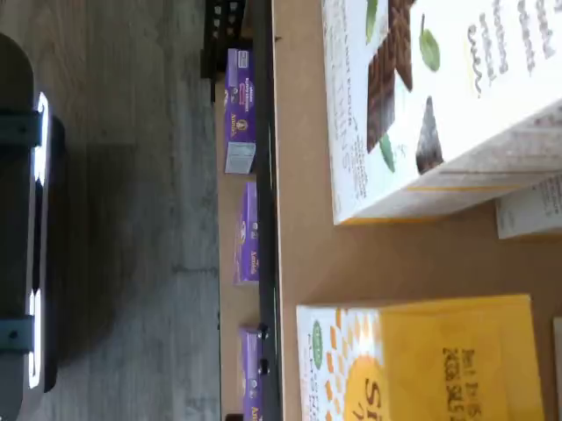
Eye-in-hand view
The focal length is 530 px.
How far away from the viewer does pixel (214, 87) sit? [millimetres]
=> 1034 millimetres
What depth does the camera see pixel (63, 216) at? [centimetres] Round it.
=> 97 centimetres
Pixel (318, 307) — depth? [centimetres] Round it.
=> 23 centimetres
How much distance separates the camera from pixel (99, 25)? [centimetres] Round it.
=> 105 centimetres
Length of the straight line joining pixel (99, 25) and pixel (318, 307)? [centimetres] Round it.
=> 100 centimetres
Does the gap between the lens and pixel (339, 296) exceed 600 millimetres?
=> No
